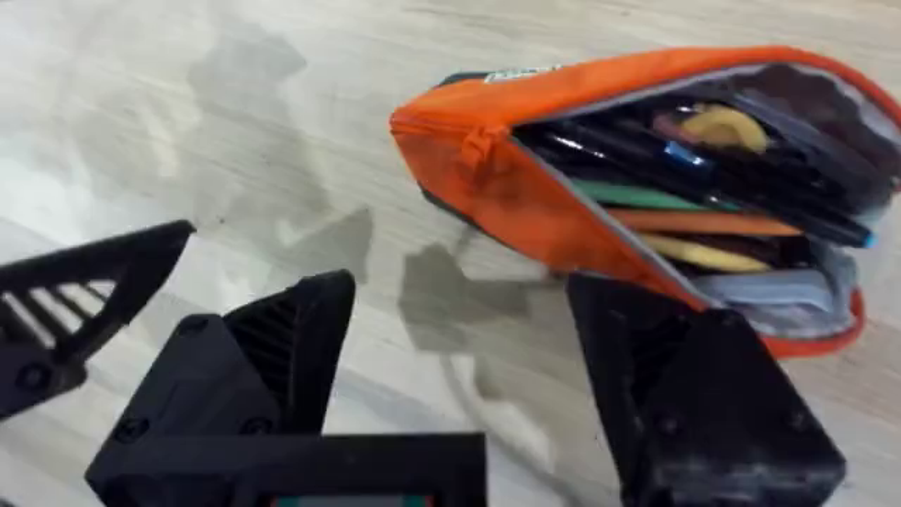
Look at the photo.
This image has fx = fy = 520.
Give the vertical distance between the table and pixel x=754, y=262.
2.5 cm
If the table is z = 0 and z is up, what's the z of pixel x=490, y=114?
9.5 cm
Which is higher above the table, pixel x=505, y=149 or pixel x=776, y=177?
pixel x=505, y=149
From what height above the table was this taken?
30.3 cm
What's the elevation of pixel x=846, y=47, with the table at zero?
0.0 cm
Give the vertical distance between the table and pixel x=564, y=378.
0.0 cm
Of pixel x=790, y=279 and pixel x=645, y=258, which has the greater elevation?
pixel x=645, y=258
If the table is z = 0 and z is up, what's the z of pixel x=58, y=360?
19.4 cm
